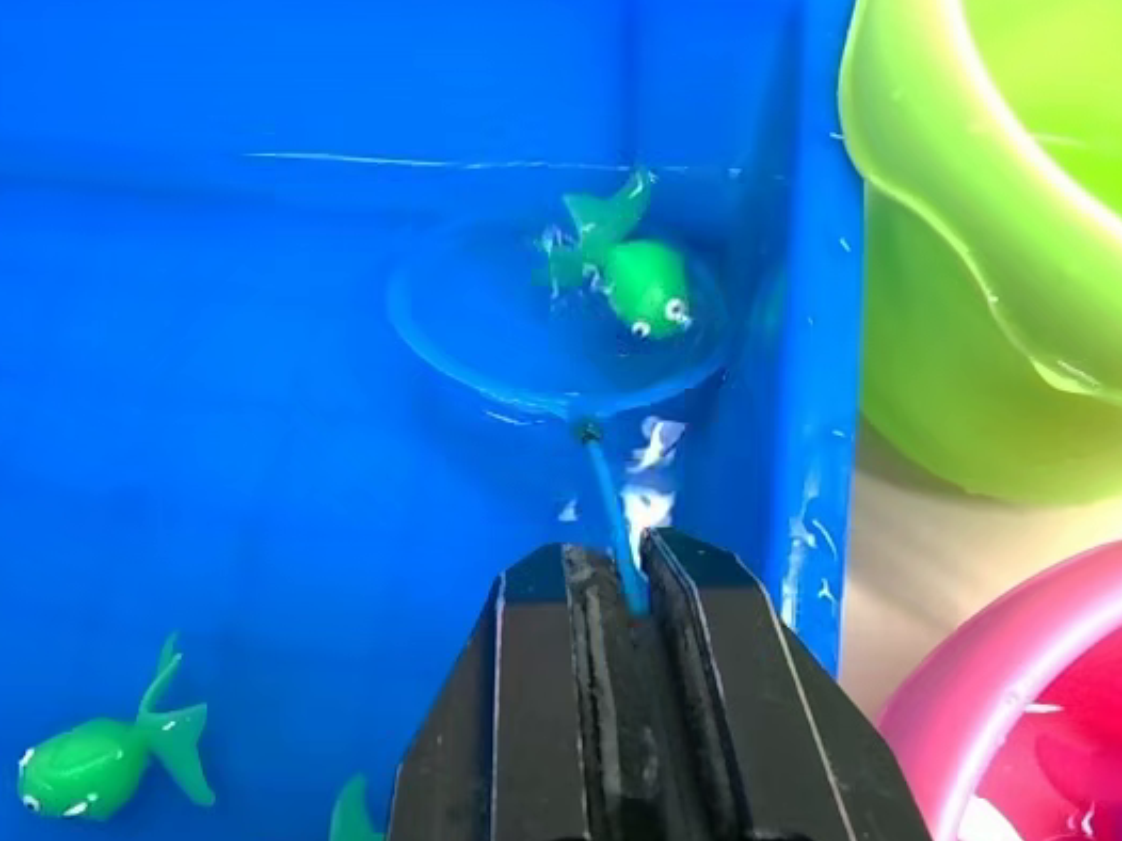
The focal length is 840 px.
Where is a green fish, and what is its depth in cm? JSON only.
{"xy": [634, 278], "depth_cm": 17.7}
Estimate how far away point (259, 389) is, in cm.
19.4
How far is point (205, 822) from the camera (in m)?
0.16
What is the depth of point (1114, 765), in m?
0.16
